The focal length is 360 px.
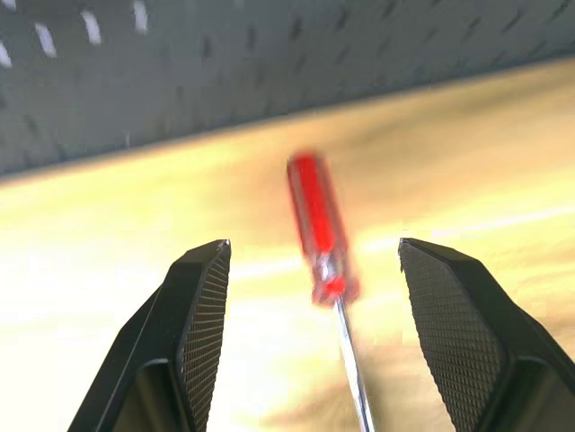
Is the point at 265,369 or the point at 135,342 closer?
the point at 135,342

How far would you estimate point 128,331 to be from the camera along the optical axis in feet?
0.22

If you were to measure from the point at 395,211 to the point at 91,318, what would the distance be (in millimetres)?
176

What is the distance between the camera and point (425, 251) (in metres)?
0.09

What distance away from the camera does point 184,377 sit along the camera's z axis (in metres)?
0.06

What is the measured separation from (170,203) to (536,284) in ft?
0.66

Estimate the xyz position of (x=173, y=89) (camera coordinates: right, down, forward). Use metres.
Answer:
(-0.066, -0.074, 0.204)

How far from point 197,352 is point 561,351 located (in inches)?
2.58

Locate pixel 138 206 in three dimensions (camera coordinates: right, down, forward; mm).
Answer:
(-91, -7, 217)

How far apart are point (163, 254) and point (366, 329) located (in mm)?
118

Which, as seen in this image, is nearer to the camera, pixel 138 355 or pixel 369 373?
pixel 138 355

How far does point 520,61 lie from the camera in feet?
0.72

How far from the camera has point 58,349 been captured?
0.18 metres

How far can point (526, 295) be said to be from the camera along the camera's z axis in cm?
17.0

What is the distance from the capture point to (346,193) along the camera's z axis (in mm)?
203

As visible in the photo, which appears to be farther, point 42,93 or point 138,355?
point 42,93

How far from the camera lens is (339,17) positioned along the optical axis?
177 millimetres

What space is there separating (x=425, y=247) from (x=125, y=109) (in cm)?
19.5

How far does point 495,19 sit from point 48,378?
0.30m

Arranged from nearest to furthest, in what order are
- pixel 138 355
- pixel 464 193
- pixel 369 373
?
pixel 138 355, pixel 369 373, pixel 464 193

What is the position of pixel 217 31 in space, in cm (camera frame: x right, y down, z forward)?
(-3.5, -9.2, 17.5)

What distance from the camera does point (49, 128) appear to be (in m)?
0.22

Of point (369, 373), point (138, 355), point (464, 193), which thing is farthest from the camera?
point (464, 193)
